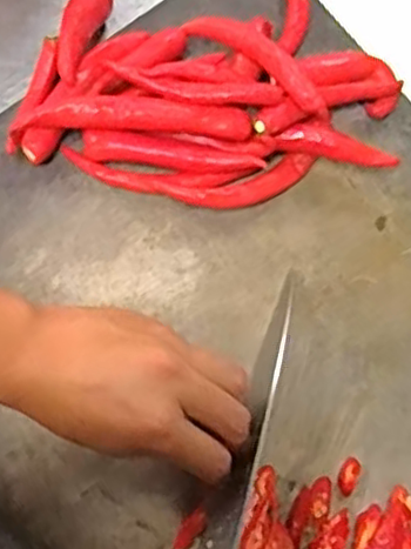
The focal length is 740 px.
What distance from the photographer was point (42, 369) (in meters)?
0.357

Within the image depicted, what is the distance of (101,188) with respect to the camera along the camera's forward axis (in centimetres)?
45.0

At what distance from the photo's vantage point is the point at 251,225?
460 mm

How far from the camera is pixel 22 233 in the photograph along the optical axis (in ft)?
1.430

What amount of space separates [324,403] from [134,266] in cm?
13.9

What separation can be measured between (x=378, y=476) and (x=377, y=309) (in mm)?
98

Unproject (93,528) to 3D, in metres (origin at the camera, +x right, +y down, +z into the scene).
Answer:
(-0.063, 0.143, 0.407)

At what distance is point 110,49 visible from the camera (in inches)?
18.06

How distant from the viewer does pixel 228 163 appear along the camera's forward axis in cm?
44.8

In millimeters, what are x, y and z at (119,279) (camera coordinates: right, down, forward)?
(-52, 3, 440)

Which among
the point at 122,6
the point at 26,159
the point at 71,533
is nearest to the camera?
the point at 71,533

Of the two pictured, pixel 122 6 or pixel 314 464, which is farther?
pixel 122 6

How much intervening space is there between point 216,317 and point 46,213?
121 millimetres

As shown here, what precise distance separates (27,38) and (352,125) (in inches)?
8.64

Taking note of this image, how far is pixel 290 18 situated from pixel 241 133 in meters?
0.096

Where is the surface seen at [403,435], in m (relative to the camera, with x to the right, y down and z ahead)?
(0.115, 0.095, 0.444)

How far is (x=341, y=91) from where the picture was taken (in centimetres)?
46.3

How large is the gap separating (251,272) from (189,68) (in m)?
0.125

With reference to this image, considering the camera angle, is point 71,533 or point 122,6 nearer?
point 71,533

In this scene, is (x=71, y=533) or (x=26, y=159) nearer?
(x=71, y=533)

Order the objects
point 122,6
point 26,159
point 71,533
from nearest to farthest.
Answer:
point 71,533 < point 26,159 < point 122,6

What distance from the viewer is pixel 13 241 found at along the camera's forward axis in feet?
1.425

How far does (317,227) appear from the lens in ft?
1.529
